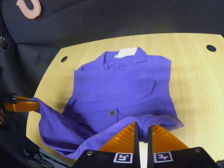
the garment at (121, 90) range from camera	0.39 m
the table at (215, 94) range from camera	0.25 m
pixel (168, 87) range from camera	0.34 m
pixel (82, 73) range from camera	0.52 m
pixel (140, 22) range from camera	0.47 m
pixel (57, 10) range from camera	0.42 m
